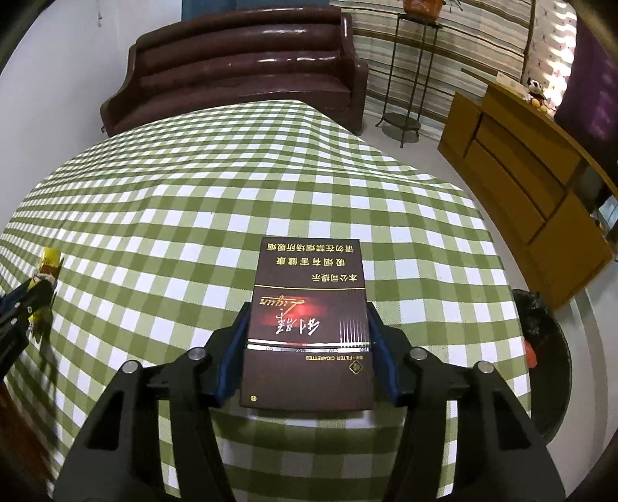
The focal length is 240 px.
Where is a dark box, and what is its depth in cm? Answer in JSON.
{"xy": [308, 356], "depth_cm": 9.1}
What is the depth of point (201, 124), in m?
0.319
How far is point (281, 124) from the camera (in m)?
0.306
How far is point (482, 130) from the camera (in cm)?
94.4
